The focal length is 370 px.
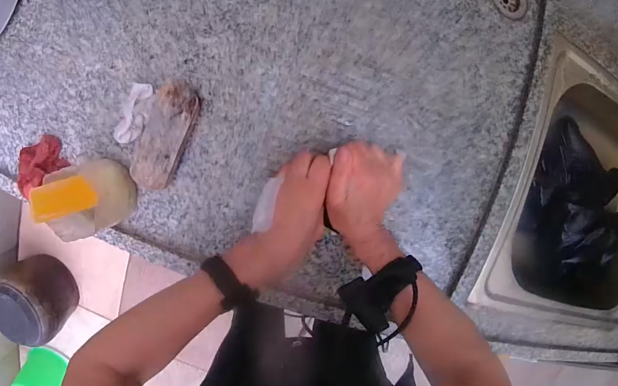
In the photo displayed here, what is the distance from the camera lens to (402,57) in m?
0.456

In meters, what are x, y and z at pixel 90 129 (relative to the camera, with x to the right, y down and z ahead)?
(-0.309, -0.086, 0.445)

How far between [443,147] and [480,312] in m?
0.290

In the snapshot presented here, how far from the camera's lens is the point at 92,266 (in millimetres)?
1319

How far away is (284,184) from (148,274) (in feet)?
4.244

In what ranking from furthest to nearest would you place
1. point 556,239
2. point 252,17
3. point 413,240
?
point 556,239, point 413,240, point 252,17

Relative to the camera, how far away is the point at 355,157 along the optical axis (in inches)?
16.02

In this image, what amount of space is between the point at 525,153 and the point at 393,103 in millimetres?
227

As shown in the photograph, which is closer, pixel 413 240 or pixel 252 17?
pixel 252 17

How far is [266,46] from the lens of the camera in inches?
17.32

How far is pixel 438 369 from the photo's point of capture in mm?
333

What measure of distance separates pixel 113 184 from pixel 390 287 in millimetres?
345

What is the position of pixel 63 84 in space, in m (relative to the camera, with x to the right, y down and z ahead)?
(-0.361, -0.155, 0.432)

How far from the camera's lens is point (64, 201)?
34.6cm

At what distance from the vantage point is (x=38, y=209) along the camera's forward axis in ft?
1.100

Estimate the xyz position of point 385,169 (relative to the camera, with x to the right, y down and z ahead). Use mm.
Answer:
(93, -27, 439)

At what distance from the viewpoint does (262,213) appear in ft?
1.360

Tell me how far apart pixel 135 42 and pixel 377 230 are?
1.320 ft

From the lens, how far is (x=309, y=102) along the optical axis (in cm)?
45.7

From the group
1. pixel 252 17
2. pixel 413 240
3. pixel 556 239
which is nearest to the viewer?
pixel 252 17

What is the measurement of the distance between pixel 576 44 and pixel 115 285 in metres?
1.728
